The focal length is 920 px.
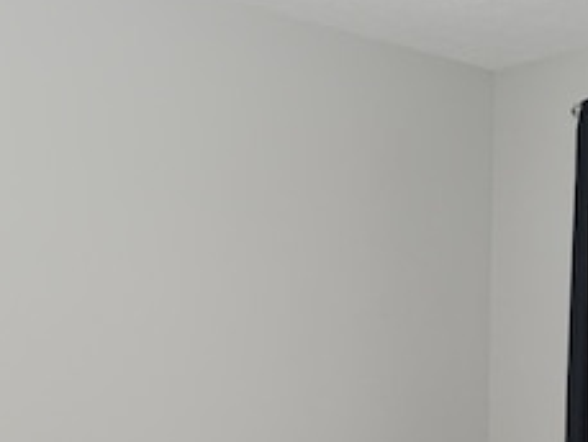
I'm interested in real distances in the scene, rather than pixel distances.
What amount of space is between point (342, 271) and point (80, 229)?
1.20m

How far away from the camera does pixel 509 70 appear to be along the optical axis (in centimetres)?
472

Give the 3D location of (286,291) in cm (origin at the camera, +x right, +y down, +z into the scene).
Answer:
(-3, 31, 402)

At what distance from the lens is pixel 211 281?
12.6 ft

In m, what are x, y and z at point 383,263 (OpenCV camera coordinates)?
(0.43, 0.20, 4.33)

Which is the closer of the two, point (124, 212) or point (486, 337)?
point (124, 212)

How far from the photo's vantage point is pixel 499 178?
4721 millimetres

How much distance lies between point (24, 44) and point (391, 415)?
220 centimetres

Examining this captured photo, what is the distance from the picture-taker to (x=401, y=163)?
14.5 feet

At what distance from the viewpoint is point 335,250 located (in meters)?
4.18

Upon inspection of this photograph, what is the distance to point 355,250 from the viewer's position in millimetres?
4241

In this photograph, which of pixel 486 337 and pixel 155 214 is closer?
pixel 155 214

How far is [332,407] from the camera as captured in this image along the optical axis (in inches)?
162

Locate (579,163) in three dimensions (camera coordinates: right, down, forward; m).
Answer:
(1.30, -0.27, 4.16)

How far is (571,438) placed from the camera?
4006 millimetres

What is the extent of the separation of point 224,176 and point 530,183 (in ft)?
5.20

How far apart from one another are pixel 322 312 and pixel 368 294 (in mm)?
272

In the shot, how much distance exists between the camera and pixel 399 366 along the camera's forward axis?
435 cm

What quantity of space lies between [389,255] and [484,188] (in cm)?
72

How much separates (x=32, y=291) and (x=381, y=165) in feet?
5.58
